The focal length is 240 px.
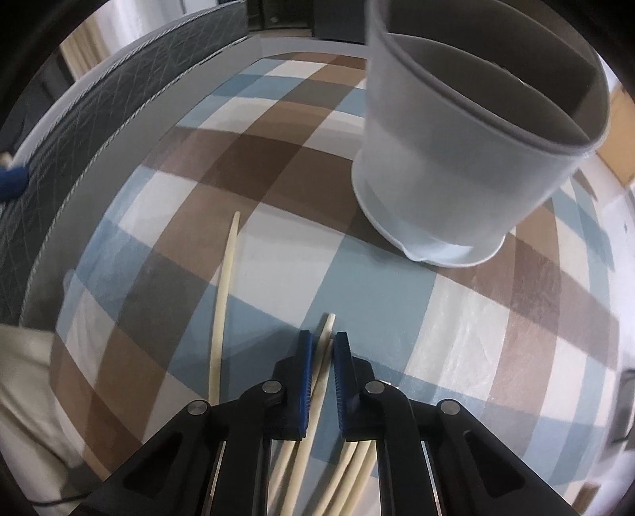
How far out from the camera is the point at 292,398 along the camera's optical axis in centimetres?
7.6

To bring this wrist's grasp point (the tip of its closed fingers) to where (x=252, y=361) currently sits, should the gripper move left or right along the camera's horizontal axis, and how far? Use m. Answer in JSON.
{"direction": "left", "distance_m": 0.038}

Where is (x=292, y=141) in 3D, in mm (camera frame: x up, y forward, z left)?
(104, 170, 25)

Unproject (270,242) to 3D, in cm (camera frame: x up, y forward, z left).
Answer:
(1.9, 13.9, 3.1)

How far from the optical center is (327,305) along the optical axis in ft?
0.416

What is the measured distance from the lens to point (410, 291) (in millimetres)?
129

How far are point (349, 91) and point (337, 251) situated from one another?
0.617 ft

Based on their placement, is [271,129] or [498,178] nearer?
[498,178]

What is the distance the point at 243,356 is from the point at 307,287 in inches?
1.97

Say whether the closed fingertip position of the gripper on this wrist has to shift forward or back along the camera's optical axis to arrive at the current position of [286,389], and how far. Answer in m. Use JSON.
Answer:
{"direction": "back", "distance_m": 0.051}

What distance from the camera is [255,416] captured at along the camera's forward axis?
6.3 cm

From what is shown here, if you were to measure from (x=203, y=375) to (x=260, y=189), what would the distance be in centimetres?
12.1

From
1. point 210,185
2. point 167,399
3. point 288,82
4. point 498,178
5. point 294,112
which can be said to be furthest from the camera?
point 288,82

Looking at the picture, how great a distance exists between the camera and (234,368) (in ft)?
0.379

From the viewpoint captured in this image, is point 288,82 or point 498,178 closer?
point 498,178

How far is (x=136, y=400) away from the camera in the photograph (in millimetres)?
106

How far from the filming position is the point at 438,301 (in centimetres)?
12.6

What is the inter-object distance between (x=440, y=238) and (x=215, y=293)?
12.4 cm

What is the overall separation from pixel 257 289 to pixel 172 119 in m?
0.266

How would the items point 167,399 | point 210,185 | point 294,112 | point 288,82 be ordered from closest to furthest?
point 167,399, point 210,185, point 294,112, point 288,82

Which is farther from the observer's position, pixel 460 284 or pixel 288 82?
pixel 288 82

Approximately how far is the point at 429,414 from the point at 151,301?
0.161 metres

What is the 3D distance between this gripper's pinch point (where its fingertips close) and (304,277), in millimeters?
38

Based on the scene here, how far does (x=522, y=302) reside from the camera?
12.4 centimetres

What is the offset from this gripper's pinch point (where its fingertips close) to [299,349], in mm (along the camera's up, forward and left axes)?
(5, -28, 11)

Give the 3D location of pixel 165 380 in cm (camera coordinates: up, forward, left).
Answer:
(-6.1, 11.2, 9.2)

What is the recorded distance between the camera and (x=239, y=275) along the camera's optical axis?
0.436ft
